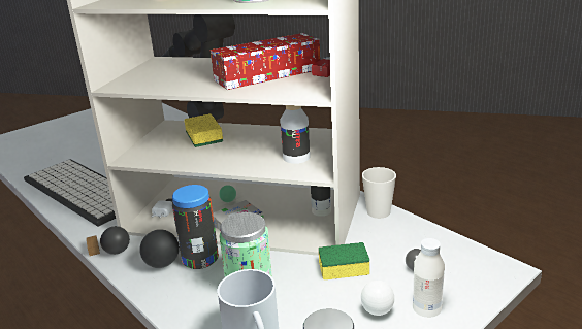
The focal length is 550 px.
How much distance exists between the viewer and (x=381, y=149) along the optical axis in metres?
2.916

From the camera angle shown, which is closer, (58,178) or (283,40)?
(283,40)

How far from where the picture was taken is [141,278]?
1065 millimetres

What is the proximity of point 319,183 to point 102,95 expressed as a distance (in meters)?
0.442

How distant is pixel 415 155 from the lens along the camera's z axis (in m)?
2.827

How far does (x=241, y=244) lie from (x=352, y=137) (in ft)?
1.109

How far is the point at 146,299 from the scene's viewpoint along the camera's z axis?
1.011m

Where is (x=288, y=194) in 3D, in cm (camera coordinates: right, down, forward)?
(-0.5, 6.9, 130.1)

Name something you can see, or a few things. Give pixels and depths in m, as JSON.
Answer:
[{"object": "ball", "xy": [159, 249], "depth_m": 1.050}, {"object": "jar", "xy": [195, 226], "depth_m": 1.031}, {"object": "mug", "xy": [252, 317], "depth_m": 0.853}]

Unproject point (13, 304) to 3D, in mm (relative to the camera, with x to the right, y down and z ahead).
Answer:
(-961, 486, 1980)

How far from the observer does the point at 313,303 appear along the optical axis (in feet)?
3.187

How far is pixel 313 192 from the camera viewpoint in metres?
1.189

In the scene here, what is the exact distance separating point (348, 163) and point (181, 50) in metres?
0.679

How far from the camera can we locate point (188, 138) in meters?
1.234

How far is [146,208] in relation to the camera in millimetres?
1283

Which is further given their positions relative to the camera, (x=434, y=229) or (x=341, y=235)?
(x=434, y=229)

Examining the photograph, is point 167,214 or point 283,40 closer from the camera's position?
point 283,40

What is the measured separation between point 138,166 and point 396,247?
540 mm
